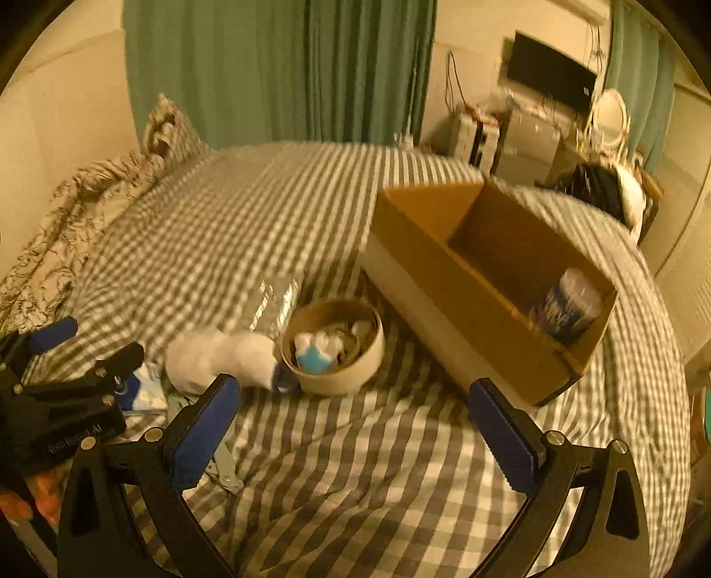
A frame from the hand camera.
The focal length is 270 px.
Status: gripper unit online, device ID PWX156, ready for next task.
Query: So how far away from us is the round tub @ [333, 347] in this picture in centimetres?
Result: 21.9 cm
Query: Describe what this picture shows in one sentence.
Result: Gripper jaws with blue pads reach over a bed with a checked cover, on which lie several items including containers and a white roll-like object, with curtains and a dark screen in the background.
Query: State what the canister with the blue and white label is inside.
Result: It is inside the open brown cardboard box.
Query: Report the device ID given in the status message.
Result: The device ID is PWX156.
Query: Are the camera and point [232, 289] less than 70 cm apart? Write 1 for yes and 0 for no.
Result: 1
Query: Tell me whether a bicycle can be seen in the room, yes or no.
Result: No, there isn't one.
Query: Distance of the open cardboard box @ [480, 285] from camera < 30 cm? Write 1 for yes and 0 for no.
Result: 1
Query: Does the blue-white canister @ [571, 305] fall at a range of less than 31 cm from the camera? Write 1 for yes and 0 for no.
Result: 1
